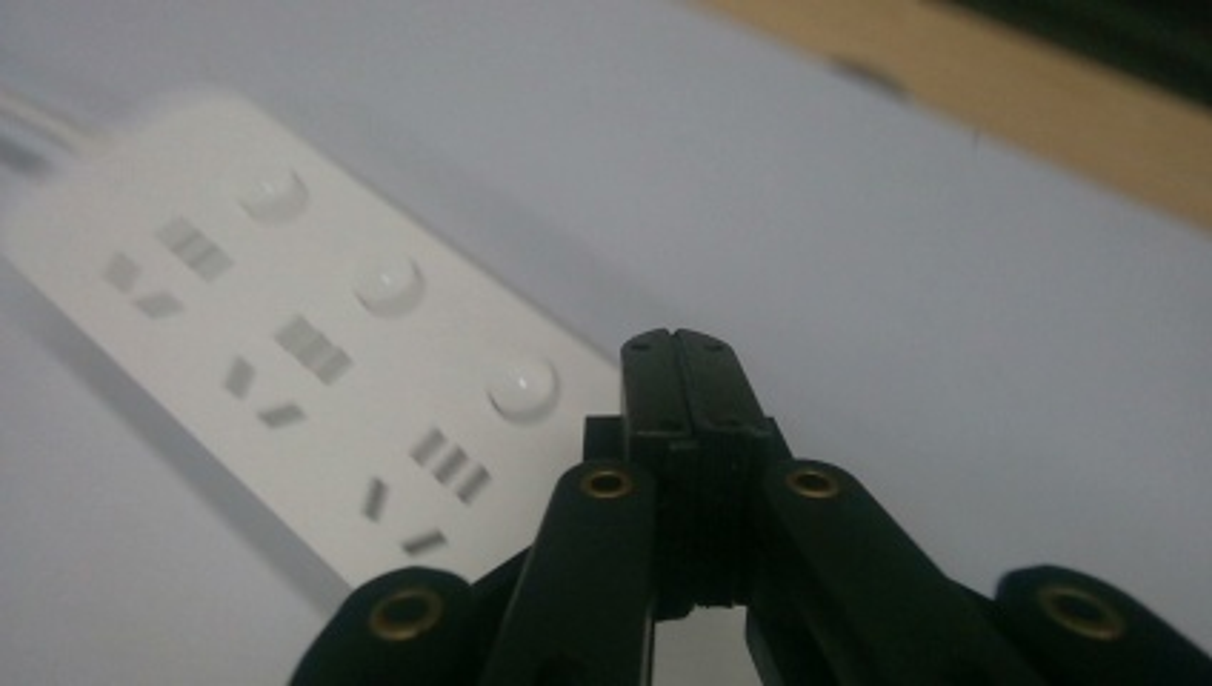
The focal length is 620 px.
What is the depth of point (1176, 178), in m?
0.23
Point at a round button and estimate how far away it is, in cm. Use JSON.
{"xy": [524, 387], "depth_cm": 13.2}
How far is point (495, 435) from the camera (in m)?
0.13
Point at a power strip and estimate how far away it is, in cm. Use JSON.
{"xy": [375, 384], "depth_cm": 13.1}
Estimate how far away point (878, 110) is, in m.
0.23
